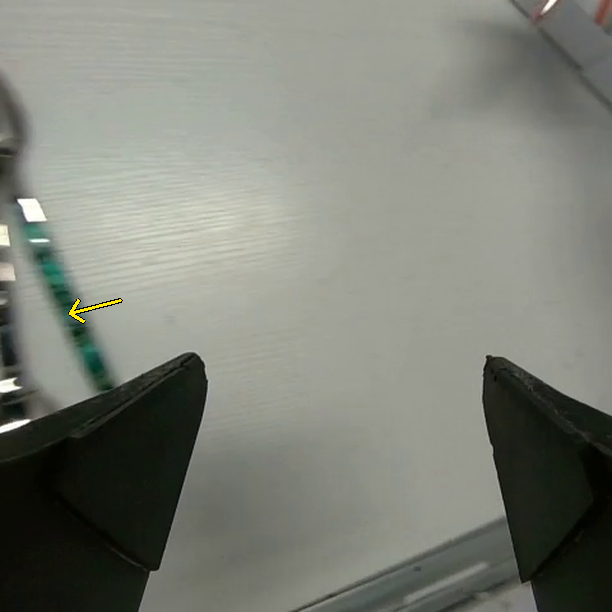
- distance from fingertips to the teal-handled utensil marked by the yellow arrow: 21 centimeters
